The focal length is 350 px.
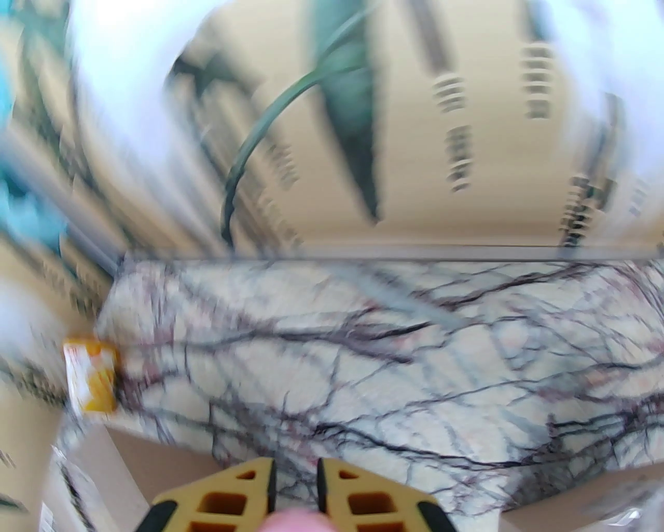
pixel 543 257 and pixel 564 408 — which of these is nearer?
pixel 564 408

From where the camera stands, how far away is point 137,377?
44.6 centimetres

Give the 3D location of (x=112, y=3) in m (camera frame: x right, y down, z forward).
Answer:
(-0.179, -0.255, 0.215)

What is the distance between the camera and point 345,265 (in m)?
0.439

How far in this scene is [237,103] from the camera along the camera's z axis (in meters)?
0.312

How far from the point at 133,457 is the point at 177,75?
345 millimetres

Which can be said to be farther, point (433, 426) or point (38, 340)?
point (38, 340)

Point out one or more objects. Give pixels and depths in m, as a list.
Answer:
- yellow snack packet (91,379): 0.400 m

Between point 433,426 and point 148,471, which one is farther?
point 433,426

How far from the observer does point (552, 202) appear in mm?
305

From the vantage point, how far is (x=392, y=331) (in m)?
0.368

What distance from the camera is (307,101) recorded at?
0.970 ft

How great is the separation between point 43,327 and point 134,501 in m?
0.478

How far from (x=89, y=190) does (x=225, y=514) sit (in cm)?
57.1

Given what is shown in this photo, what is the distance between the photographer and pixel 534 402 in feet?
0.870

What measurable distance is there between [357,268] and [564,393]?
0.972ft

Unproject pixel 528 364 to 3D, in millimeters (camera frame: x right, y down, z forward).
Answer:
(238, 99, 289)

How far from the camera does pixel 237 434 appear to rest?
0.357 meters
